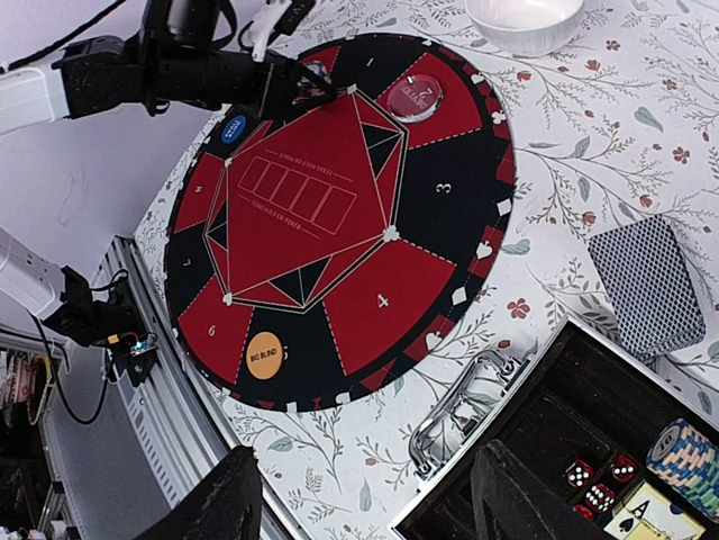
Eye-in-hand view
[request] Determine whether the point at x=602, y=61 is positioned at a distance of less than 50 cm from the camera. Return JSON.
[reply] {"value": true}
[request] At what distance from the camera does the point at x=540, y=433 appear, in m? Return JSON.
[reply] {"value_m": 0.235}
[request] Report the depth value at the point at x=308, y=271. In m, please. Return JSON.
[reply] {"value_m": 0.378}
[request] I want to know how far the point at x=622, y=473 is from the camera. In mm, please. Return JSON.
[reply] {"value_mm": 186}
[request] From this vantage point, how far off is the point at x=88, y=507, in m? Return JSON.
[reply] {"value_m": 0.483}
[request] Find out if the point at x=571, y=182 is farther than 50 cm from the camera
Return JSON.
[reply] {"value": false}
